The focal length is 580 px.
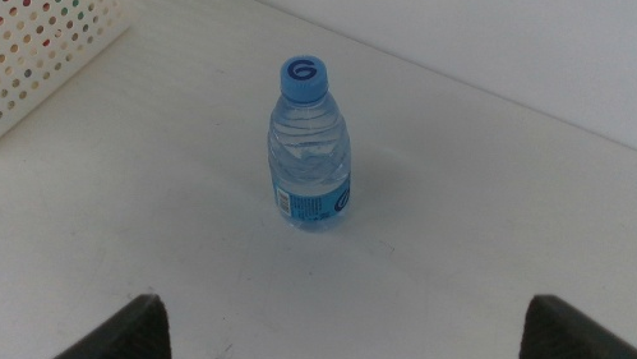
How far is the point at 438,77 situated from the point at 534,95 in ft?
0.310

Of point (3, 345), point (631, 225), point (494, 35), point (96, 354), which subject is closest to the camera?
point (96, 354)

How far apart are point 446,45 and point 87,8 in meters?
0.361

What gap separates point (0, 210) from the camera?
0.507 m

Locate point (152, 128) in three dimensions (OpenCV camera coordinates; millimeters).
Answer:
(-161, -50, 561)

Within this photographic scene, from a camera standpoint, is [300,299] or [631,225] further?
[631,225]

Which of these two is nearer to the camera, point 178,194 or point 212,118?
point 178,194

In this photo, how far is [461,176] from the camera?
0.524m

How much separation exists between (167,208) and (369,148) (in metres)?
0.192

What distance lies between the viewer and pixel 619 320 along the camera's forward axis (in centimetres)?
44.4

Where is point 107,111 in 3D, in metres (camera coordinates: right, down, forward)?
(-0.209, -0.067, 0.574)

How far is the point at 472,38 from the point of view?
0.561 meters

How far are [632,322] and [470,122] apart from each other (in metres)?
0.222

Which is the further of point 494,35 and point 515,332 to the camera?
point 494,35

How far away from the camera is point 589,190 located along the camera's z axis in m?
0.513

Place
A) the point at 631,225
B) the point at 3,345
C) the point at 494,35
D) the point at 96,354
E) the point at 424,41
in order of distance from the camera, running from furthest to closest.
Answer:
1. the point at 424,41
2. the point at 494,35
3. the point at 631,225
4. the point at 3,345
5. the point at 96,354

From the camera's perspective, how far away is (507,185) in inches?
20.38

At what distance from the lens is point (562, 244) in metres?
0.482

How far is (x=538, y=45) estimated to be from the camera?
0.527 m

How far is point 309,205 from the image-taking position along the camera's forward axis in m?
0.452

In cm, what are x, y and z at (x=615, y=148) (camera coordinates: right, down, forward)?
(27.6, -2.8, 54.1)

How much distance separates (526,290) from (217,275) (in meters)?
0.247

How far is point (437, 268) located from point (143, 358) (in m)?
0.393
